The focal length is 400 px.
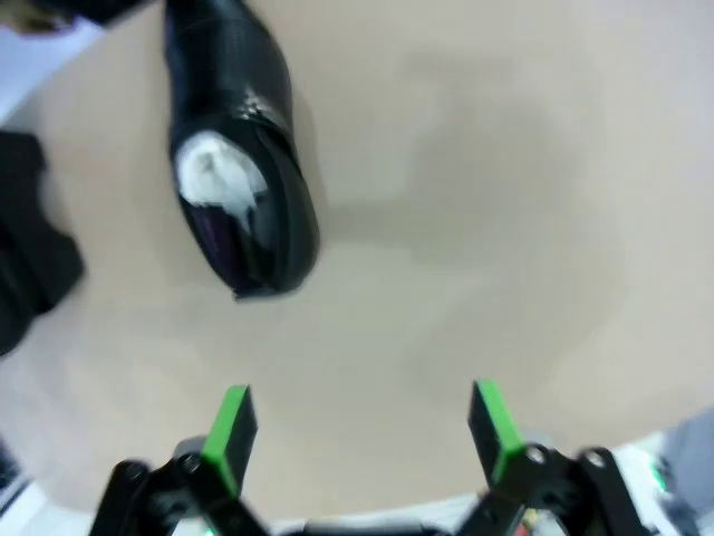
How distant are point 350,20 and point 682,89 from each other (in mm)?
306

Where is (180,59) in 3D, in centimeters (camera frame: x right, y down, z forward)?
(-12.2, -14.9, 23.2)

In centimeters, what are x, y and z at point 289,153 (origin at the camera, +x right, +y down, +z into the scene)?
(-4.4, -7.9, 25.1)

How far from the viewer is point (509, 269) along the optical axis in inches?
12.87

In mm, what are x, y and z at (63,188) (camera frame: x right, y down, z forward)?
(-302, -91, 331)

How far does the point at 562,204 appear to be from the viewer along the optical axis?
0.305m

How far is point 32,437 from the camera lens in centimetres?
46.7

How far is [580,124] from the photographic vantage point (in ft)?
0.924

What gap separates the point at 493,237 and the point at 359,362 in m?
0.163

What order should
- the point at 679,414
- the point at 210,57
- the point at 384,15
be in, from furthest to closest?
the point at 679,414, the point at 384,15, the point at 210,57

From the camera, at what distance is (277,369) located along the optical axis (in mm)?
375

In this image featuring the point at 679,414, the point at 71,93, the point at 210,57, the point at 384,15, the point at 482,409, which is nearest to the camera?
the point at 482,409

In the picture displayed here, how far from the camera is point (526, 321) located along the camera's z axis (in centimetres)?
34.1

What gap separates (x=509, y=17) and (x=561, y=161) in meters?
0.125

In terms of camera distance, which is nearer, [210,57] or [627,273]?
[210,57]

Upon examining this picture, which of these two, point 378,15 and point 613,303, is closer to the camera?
point 378,15

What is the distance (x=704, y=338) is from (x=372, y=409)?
387 millimetres

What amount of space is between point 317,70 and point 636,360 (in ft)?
1.346

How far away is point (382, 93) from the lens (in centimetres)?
28.9

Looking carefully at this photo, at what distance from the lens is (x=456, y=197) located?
0.311m

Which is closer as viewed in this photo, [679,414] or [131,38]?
[131,38]

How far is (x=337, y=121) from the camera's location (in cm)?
29.9

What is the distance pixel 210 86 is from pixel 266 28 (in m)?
0.091
